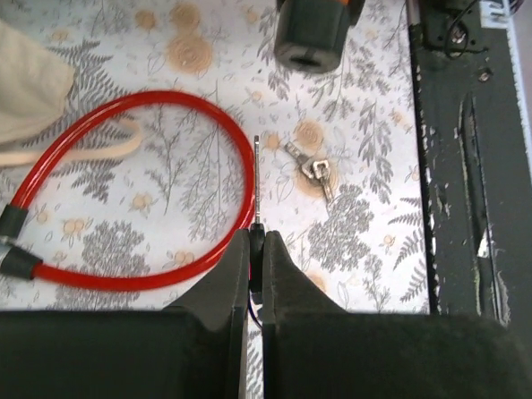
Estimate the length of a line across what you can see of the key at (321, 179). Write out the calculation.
True size: about 3.3 cm
Edges: (319, 161), (324, 195)
Apparent size = sqrt((324 - 319)^2 + (195 - 161)^2) = 34 px
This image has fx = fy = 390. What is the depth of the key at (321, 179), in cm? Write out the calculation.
Distance from the camera = focal length * true size / apparent size = 390 * 3.3 / 34 = 37.9 cm
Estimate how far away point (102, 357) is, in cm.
3.2
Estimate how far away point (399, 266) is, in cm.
36.3
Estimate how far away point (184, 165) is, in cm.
35.2
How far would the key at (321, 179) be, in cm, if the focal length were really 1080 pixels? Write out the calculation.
Distance from the camera = focal length * true size / apparent size = 1080 * 3.3 / 34 = 104.8 cm
